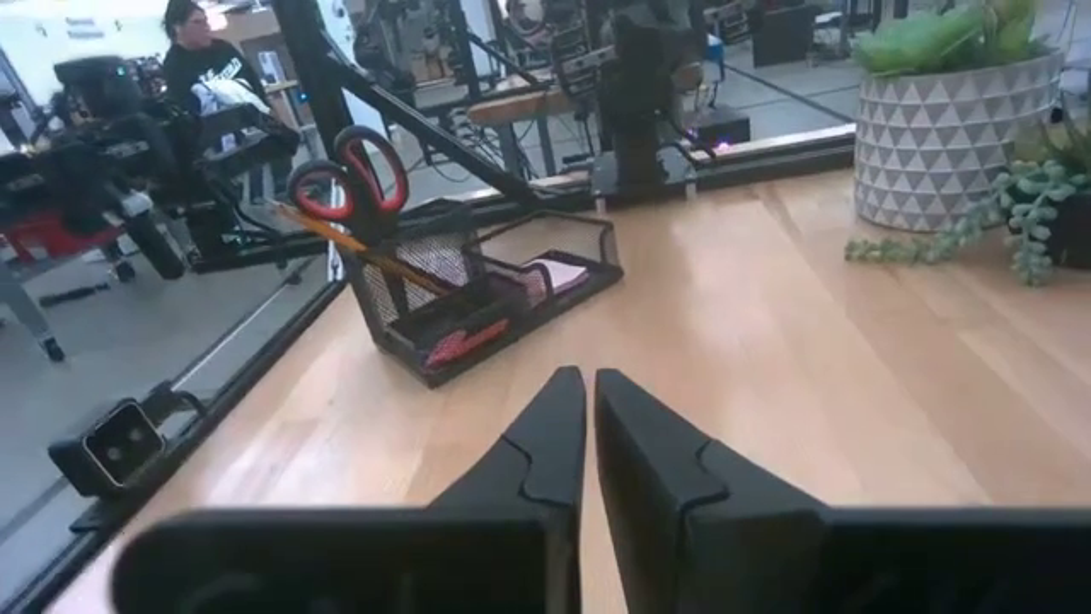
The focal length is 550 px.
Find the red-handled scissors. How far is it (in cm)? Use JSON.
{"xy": [350, 171], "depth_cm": 38.1}
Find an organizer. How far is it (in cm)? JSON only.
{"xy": [513, 275], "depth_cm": 45.5}
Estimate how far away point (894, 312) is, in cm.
37.1
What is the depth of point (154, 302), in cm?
346.7
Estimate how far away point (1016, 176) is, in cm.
37.3
